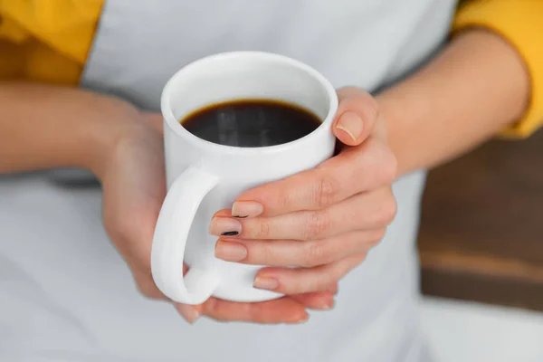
**Okay, the mug rim versus point column 133, row 176: which one's closer to the camera? Reply in plain English.**
The mug rim is closer.

**Tell me how far into the scene the white ceramic mug sits, measured from the camera. Answer in mm. Reply in plain English.**
Its depth is about 436 mm.

**Quick one: depth of point column 42, row 128 in mm? Reply in plain English.**
Roughly 581 mm from the viewpoint.

